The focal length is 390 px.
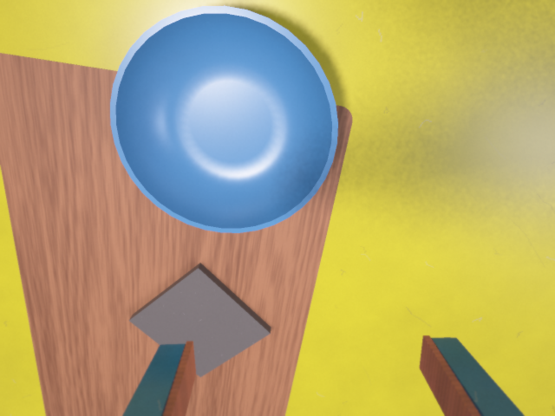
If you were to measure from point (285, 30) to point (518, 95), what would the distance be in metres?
0.13

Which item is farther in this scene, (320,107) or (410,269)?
(410,269)

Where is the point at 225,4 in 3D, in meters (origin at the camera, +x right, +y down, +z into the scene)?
(-0.027, -0.105, 0.201)

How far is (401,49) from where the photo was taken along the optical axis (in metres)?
0.21

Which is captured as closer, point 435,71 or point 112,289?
point 435,71

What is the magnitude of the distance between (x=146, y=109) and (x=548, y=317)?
0.991ft

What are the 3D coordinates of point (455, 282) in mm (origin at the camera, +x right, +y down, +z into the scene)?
(122, 51, 267)

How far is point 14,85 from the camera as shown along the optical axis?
0.22 m

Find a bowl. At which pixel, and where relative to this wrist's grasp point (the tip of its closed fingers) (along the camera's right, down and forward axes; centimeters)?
(224, 119), offset (-3.9, -9.3, 10.9)

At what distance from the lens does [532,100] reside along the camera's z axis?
213 millimetres

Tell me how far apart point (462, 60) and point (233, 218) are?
6.00 inches

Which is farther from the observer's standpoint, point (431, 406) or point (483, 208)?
point (431, 406)

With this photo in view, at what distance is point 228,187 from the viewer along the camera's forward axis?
23.7 centimetres

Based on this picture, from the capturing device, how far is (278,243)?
261 millimetres

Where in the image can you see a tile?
(201, 319)

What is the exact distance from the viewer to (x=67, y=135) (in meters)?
0.23

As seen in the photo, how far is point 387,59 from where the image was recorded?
20.8 cm

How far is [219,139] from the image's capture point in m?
0.23

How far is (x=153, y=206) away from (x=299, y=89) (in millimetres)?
121
